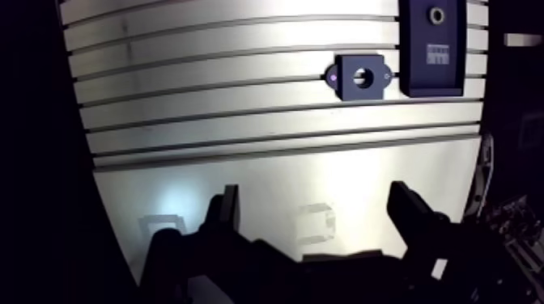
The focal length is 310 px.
Q1. Could you estimate how far the surface at (248,221) is from the camera? Report lengths in inches.
A1. ~23.3 in

Q2. Estimate depth: the bearing at pixel (437,14). Report lengths in inches.
A2. ~17.4 in

Q3. At what distance from the camera does the surface at (367,109) appear? Report lengths in inches.
A3. ~20.5 in

Q4. What is the depth value of the surface at (329,162)? Report lengths in inches.
A4. ~21.7 in

Q5. Give the depth of the surface at (497,124) relative to the camera. Report lengths in inches.
A5. ~61.4 in

Q6. How far from the surface at (106,149) is the bearing at pixel (437,14)? Report lengths in inches.
A6. ~25.7 in

Q7. Depth estimate for the surface at (203,44), please. Report lengths in inches.
A7. ~18.3 in

